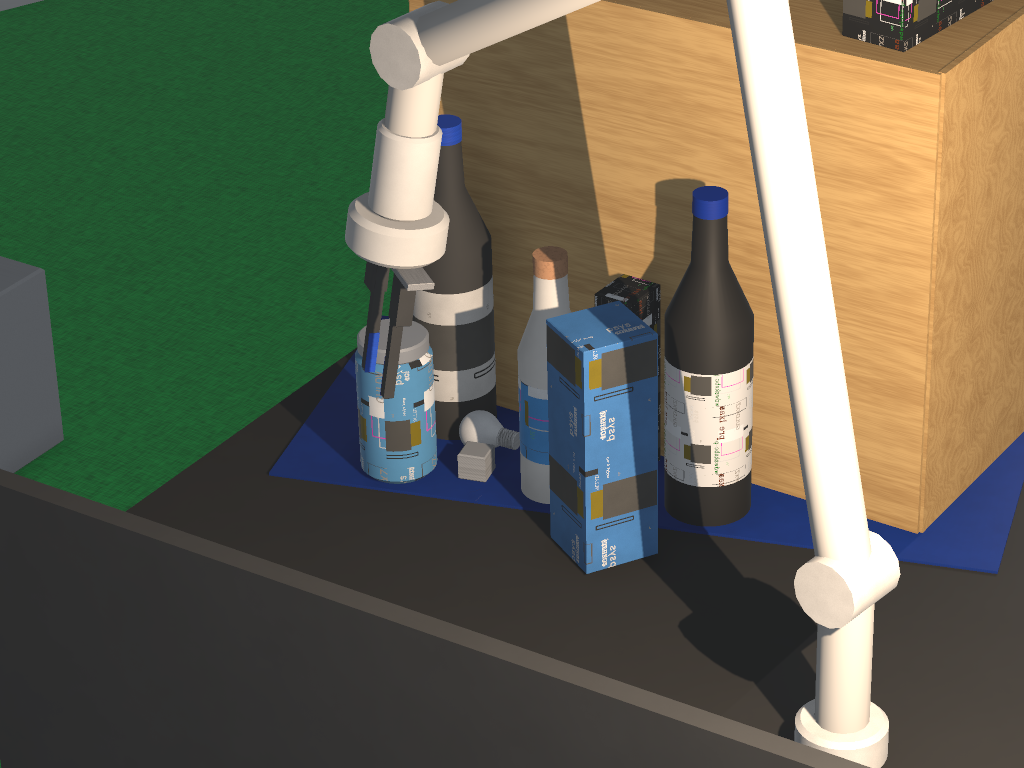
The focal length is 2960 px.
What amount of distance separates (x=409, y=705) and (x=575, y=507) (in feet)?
1.008

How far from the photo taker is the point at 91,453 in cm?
431.5

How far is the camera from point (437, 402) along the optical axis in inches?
106.02

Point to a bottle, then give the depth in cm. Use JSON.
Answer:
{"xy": [708, 378], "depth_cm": 249.6}

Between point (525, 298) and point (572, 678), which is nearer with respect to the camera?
point (572, 678)

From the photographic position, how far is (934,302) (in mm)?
2442

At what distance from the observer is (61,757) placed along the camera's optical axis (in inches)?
99.34

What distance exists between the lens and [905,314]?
245.8 centimetres

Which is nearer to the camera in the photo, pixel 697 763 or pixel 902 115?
pixel 697 763

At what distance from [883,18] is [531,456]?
19.71 inches

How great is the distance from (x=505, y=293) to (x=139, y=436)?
5.742ft

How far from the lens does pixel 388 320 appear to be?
2625 mm

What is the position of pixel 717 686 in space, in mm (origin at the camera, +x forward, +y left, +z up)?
(2362, -164, -241)

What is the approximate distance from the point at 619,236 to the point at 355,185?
99.71 inches

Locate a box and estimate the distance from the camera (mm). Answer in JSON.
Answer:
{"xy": [603, 435], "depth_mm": 2448}

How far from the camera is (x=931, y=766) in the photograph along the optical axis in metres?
2.263

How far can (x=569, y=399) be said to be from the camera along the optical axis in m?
2.450

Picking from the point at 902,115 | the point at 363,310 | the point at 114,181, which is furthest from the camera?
the point at 114,181

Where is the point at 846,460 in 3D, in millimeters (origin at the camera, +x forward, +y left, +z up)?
(2147, -242, -55)
